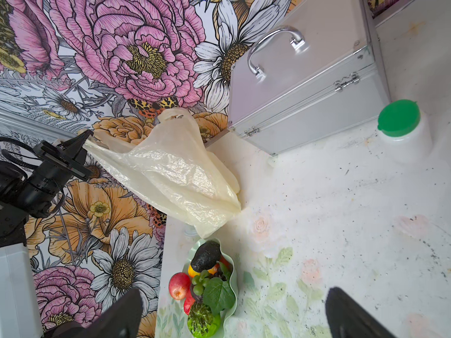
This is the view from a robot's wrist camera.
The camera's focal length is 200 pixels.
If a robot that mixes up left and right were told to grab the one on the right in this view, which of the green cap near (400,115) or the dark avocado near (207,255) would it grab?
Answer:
the dark avocado
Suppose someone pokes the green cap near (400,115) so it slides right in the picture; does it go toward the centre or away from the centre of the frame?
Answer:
away from the centre
